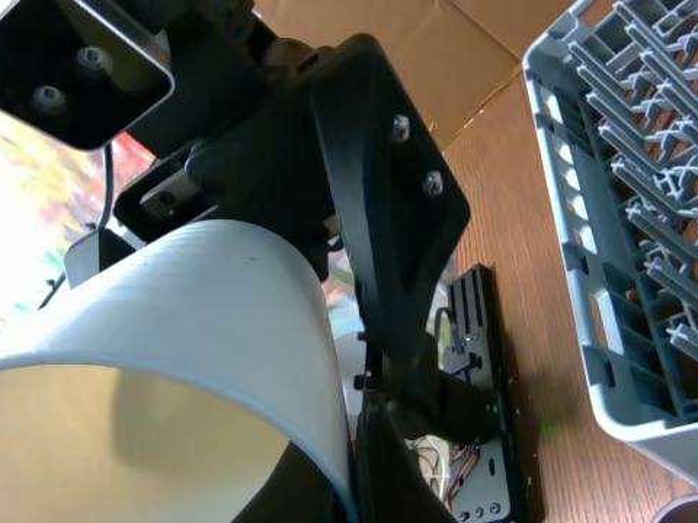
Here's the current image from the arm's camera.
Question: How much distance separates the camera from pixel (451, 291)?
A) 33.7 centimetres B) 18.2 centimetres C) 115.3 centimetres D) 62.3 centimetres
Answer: D

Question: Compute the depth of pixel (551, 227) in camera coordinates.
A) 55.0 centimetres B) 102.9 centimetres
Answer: A

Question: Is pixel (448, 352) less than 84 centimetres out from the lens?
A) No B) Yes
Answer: B

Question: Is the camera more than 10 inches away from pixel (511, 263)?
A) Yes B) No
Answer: A

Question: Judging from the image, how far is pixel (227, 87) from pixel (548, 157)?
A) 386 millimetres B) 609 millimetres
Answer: A

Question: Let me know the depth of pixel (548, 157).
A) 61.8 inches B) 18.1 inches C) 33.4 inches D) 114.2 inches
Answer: B

